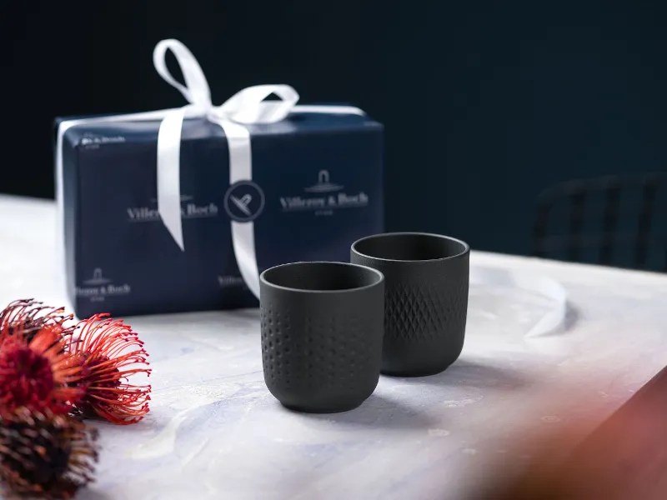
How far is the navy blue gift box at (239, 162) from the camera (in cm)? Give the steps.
Edges: (56, 179), (383, 179)
Physical span: about 25.1 cm
Span in pixels = 383 - 56 = 327 px
Focal length: about 1480 px
Depth = focal length * physical span / span in pixels = 1480 * 25.1 / 327 = 113.6 cm
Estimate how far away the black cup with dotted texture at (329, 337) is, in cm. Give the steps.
Edges: (321, 261), (321, 413)
Physical span: about 9.3 cm
Span in pixels = 413 - 261 = 152 px
Depth = focal length * physical span / span in pixels = 1480 * 9.3 / 152 = 90.6 cm
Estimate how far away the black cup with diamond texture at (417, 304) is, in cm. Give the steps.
Edges: (409, 232), (409, 376)
Physical span: about 9.5 cm
Span in pixels = 376 - 232 = 144 px
Depth = focal length * physical span / span in pixels = 1480 * 9.5 / 144 = 97.6 cm
